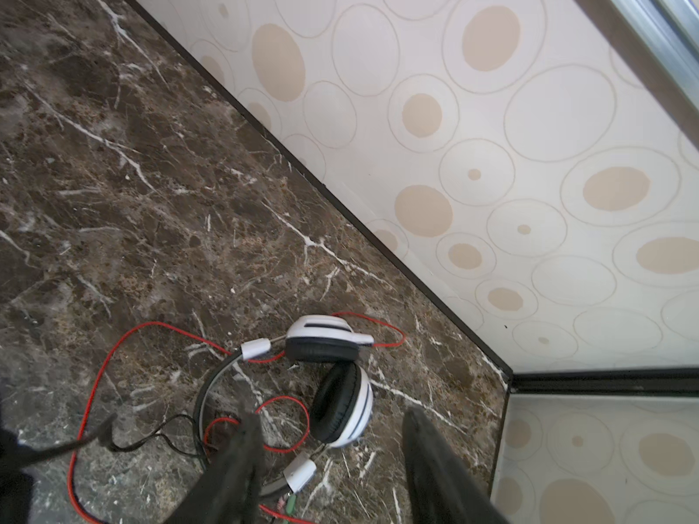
(1) Is the surface at (610, 88) farther from the camera than the surface at (657, 232), or is it the other way around? Answer in a sentence.
Solution: Of the pair the surface at (610, 88) and the surface at (657, 232), the one farther out is the surface at (657, 232).
(2) Report the point-to-point distance between the white headset seen at (342, 408) and the surface at (364, 89). Answer in a sentence.
Solution: The estimated distance from the surface at (364, 89) to the white headset seen at (342, 408) is 41.1 centimetres.
(3) please estimate depth for the white headset seen at (342, 408)
Answer in a sentence.
Solution: Relative to the camera, the white headset seen at (342, 408) sits at a depth of 34.5 centimetres.
(4) how far away is the surface at (117, 92) from the camera in this shot
Tell me briefly.
Solution: The depth of the surface at (117, 92) is 42.4 centimetres.
(5) Taking depth into account, what's the distance between the surface at (117, 92) and the surface at (617, 376)? Answer in a sentence.
Solution: The estimated distance from the surface at (617, 376) to the surface at (117, 92) is 92.3 centimetres.
